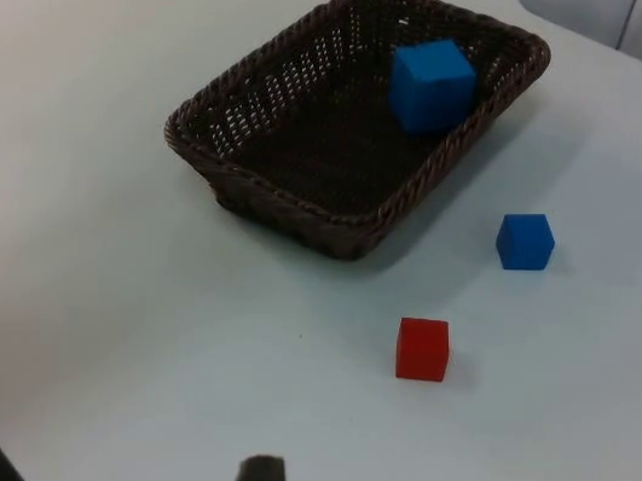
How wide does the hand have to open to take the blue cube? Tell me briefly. 7.0 centimetres or so.
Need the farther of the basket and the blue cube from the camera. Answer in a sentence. That's the blue cube.
